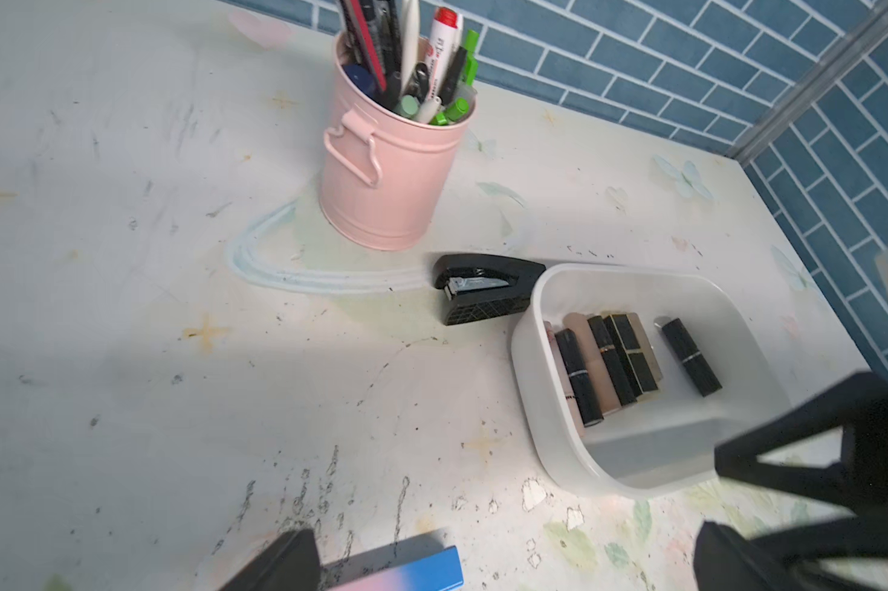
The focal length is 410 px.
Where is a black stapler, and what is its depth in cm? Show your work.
Location: (488, 284)
Edges: (486, 254), (496, 316)
Apparent size = sqrt((496 - 486)**2 + (316 - 254)**2) = 63 px
True size ~ 4.9 cm
Depth = focal length * true size / apparent size = 410 * 4.9 / 63 = 31.9 cm
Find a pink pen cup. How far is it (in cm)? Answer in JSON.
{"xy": [391, 156], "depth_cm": 25.5}
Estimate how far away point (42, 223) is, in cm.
23.6
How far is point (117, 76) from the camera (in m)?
0.304
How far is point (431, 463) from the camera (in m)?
0.265
